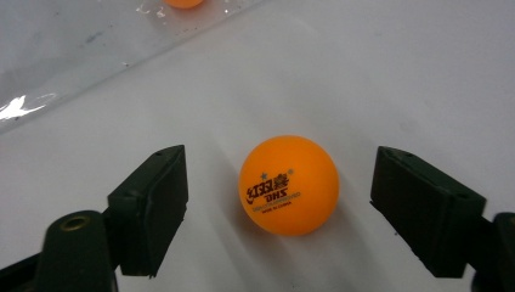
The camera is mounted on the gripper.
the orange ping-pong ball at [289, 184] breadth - 4 centimeters
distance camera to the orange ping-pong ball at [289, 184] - 9 centimeters
